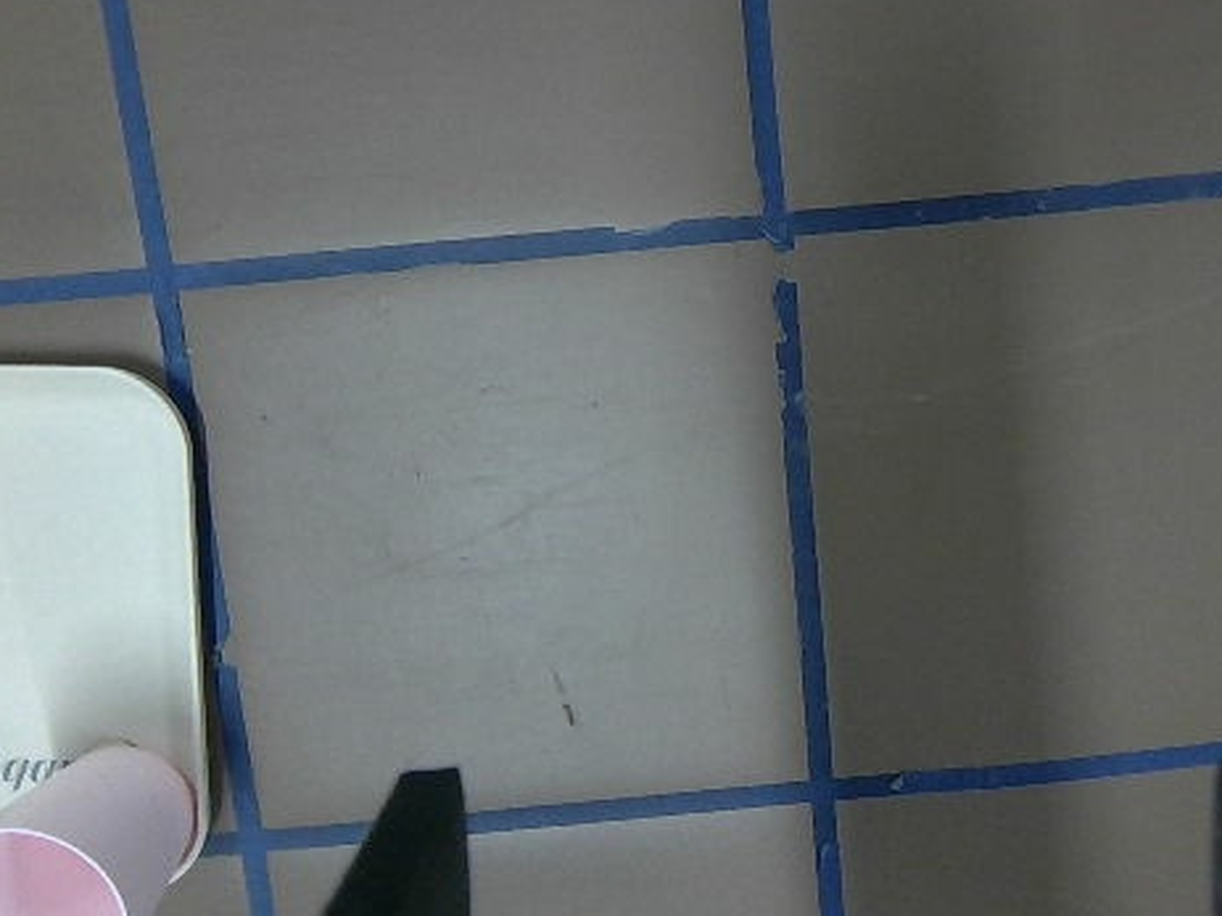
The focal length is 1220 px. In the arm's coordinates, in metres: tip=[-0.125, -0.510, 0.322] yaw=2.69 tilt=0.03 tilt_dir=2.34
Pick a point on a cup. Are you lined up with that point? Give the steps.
Cup: pixel (54, 885)
Going straight down, the gripper lands at: (753, 394)
Offset right in the image ≈ -0.264 m
Offset up in the image ≈ -0.168 m
Image right, in the arm's axes = (cos(yaw), sin(yaw)) = (cos(2.69), sin(2.69)) = (-0.900, 0.436)
Image up, in the arm's axes = (-sin(yaw), cos(yaw)) = (-0.436, -0.900)
Move = offset right × image right + offset up × image up = -0.264 × (-0.900, 0.436) + (-0.168) × (-0.436, -0.900) = (0.311, 0.036) m
Target = tip + move = (-0.125, -0.510) + (0.311, 0.036) = (0.186, -0.474) m
Distance to move = √(0.311² + 0.036²) = 0.313 m
Lined up (within 0.02 m)? 0.313 ≥ 0.02, so no
